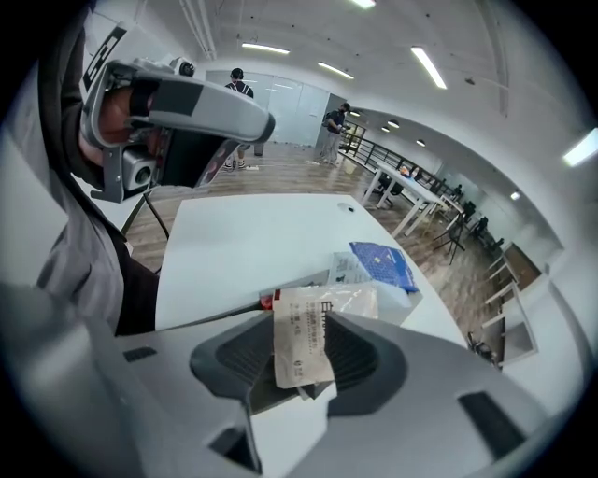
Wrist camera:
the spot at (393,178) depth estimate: 155.9 cm
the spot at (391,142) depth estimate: 410.7 cm
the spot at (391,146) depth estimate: 418.4 cm
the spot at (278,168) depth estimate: 262.6 cm
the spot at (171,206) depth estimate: 128.2 cm
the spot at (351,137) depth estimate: 446.3 cm
